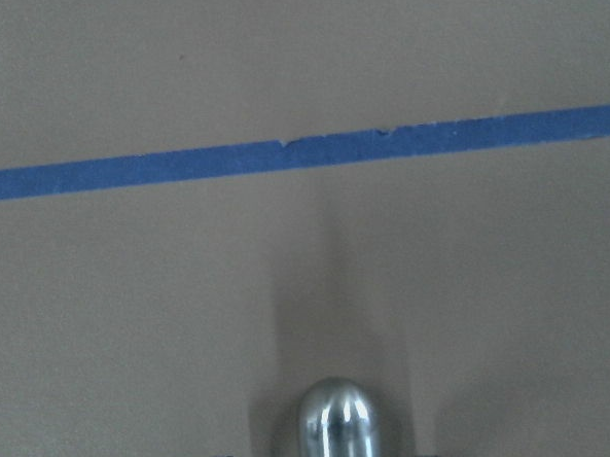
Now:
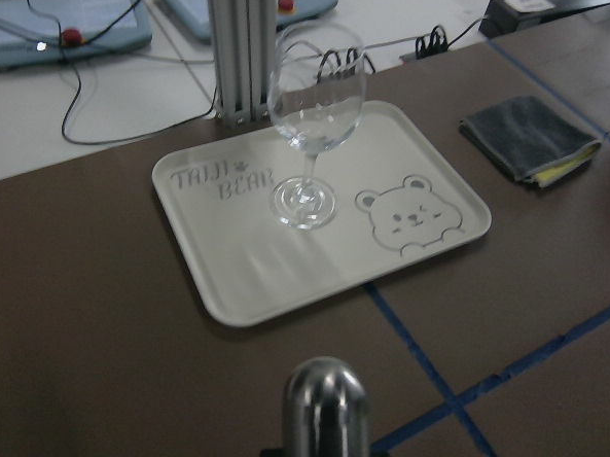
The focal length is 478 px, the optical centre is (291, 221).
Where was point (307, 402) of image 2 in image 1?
moved
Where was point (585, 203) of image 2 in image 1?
out of view
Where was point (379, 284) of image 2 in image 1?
out of view
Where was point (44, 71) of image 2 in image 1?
out of view
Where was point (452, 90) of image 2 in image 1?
out of view
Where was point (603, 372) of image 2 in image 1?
out of view
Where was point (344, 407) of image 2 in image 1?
moved
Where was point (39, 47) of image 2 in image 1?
out of view
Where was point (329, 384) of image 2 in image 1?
moved
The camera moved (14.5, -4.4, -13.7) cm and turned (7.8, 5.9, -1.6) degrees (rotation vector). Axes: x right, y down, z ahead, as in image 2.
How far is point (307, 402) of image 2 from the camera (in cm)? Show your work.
Same point in image 1: it moved, so can't triangulate
Depth by eye: about 13.8 cm
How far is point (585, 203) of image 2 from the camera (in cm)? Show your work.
Same point in image 1: out of view, so can't triangulate
Depth by eye: about 52.4 cm
